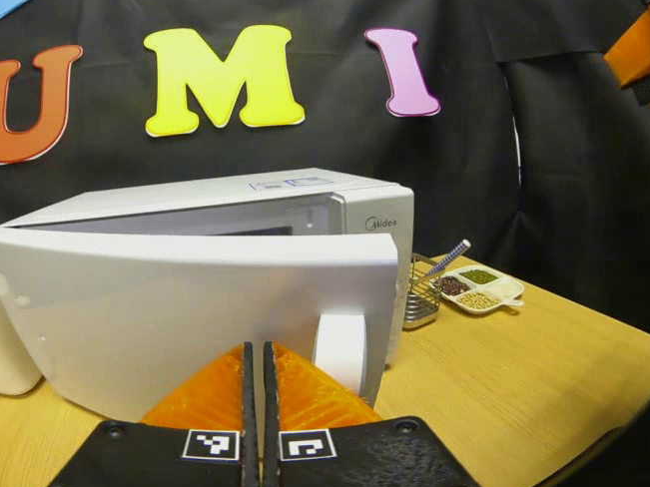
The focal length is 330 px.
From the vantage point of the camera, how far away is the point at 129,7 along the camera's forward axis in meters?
0.415

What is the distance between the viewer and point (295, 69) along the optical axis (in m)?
0.617

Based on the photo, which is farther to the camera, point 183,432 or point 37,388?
point 37,388

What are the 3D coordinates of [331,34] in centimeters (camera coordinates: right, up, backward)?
(4.4, 57.2, -62.5)

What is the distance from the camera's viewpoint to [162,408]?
0.085 metres

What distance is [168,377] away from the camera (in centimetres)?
17.4

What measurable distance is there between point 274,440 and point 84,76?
738 mm

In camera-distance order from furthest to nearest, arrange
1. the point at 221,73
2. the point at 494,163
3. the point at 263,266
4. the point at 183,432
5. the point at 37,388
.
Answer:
the point at 494,163, the point at 221,73, the point at 37,388, the point at 263,266, the point at 183,432

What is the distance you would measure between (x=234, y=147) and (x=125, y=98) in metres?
0.266

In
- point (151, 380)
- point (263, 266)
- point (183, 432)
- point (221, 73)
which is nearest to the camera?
point (183, 432)

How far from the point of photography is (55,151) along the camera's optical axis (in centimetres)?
43.6

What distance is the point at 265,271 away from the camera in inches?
5.56

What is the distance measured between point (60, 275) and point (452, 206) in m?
0.855

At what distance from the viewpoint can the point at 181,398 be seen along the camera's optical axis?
94 mm

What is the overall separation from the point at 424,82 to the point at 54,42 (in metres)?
0.930

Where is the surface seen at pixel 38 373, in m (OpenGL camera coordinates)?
(-0.337, -0.206, -0.245)

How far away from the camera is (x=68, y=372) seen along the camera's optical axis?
18.8 cm

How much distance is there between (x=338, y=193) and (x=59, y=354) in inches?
11.25

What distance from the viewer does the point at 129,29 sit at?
438 mm

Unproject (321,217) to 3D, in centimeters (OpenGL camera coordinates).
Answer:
(-0.3, 2.6, -28.2)

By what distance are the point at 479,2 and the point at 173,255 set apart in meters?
1.169

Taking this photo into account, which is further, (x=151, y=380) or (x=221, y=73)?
(x=221, y=73)

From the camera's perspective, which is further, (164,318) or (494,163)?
(494,163)
